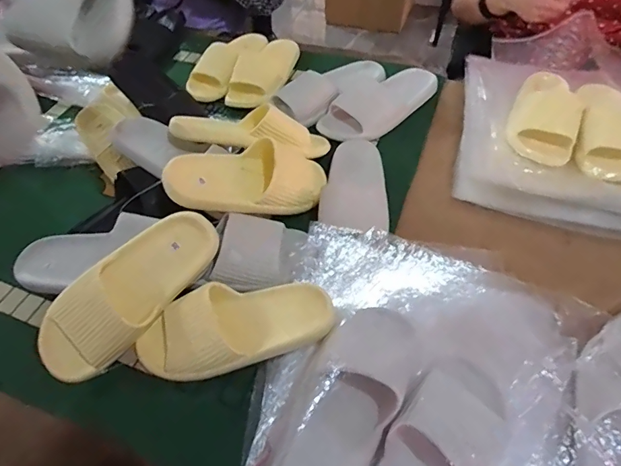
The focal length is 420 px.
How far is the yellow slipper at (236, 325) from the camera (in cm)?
54.1
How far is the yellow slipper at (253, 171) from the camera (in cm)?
64.0
